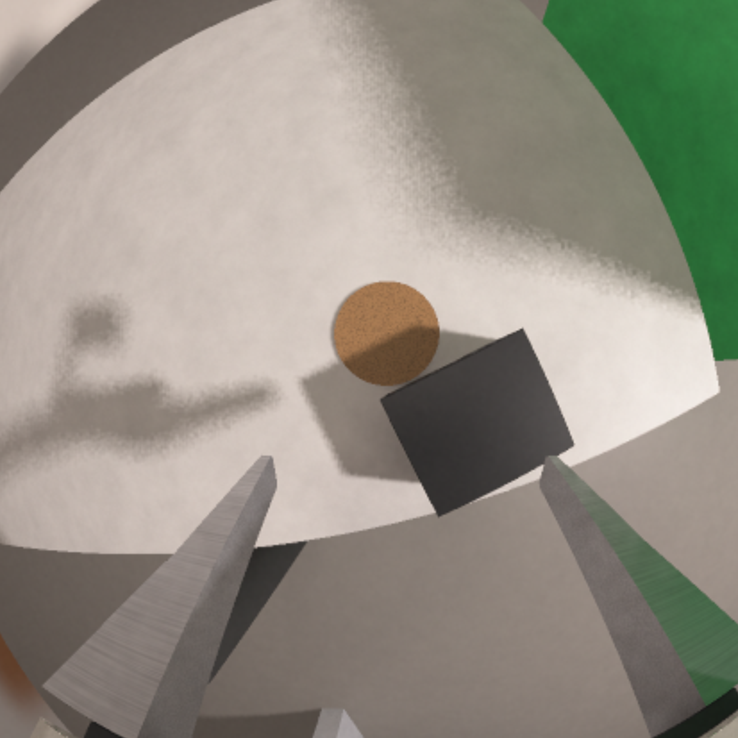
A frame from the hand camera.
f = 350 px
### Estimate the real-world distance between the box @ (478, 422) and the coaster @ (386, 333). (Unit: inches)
Around 4.5 inches, point to point.

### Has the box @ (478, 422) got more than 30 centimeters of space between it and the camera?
no

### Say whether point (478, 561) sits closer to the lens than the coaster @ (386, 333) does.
no

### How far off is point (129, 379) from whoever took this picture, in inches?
13.0 inches from the camera.

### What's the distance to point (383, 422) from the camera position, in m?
About 0.295 meters.

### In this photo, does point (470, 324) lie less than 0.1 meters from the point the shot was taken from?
no

